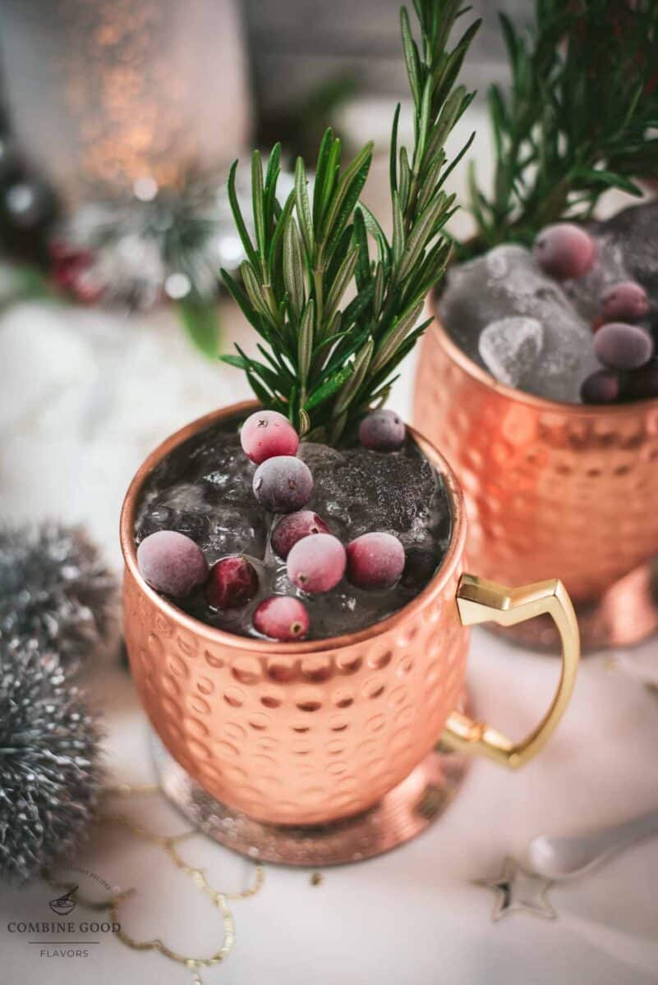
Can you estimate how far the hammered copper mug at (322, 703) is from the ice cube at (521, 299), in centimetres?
My estimate is 14.5 centimetres.
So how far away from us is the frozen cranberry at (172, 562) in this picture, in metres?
Estimated at 0.347 metres.
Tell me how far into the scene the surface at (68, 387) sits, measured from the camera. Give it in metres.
The surface at (68, 387) sits about 0.557 metres away.
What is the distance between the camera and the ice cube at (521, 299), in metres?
Maybe 0.426 metres.
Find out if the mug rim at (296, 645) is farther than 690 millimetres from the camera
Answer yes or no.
no
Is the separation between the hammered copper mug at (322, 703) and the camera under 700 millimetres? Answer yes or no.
yes
